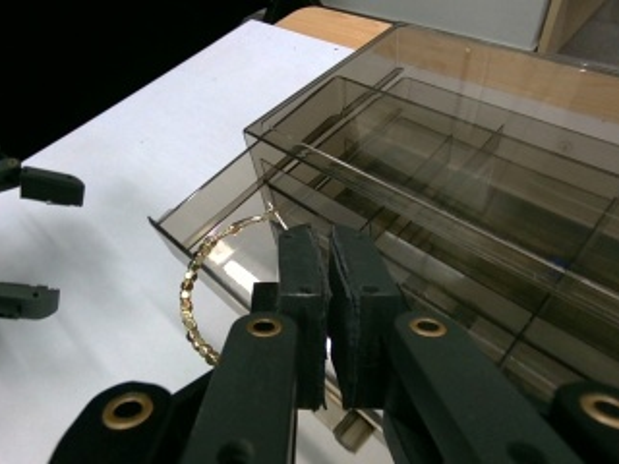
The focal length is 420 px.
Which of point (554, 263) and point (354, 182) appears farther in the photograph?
point (354, 182)

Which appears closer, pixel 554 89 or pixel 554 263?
pixel 554 263

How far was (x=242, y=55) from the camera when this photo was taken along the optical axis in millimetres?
482

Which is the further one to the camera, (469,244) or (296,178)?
(296,178)

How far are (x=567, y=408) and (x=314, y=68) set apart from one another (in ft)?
1.416

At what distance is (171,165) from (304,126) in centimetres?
18.2

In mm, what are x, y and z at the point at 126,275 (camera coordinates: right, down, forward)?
(-134, 32, 299)

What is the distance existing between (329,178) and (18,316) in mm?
183

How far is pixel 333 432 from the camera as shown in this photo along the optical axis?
5.17 inches

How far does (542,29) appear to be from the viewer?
133.8 centimetres

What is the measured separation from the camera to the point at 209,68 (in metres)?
0.474

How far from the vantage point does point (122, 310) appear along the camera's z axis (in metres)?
0.280

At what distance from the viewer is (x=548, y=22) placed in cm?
131.2

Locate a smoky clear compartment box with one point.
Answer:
(492,194)

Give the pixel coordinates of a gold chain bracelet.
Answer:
[194,290]

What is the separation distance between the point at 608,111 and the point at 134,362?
0.302 m

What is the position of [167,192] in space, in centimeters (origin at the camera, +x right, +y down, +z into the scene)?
(-12.1, -3.4, 35.0)

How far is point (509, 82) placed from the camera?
0.252 metres

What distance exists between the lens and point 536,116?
0.252m

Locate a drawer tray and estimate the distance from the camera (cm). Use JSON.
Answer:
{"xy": [194, 219], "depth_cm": 20.7}
